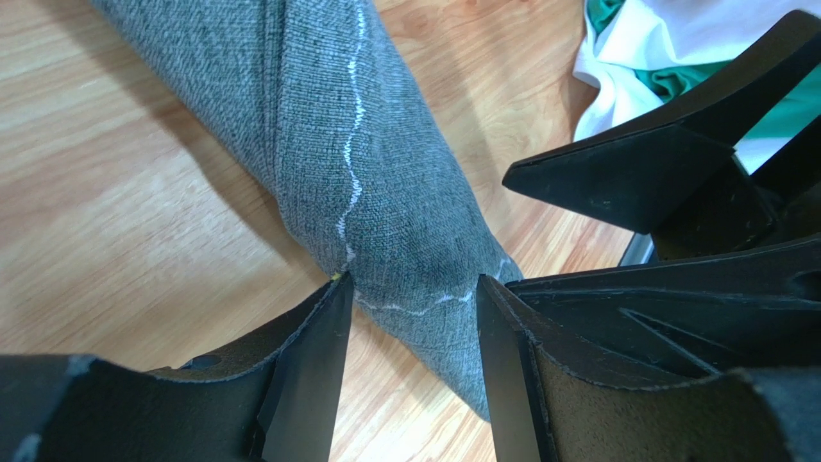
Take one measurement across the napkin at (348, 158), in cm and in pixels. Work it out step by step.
Physical span ≈ 6.2 cm
Edges: (281, 216), (421, 96)
Apparent span = √((421 − 281)² + (216 − 96)²) = 184 px
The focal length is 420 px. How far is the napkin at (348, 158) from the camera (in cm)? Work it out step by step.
Depth = focal length × physical span / apparent span = 420 × 6.2 / 184 = 14.2 cm
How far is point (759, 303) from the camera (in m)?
0.10
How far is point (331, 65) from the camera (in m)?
0.12
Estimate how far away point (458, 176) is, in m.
0.16
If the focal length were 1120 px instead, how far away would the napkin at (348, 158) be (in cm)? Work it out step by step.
Depth = focal length × physical span / apparent span = 1120 × 6.2 / 184 = 37.7 cm
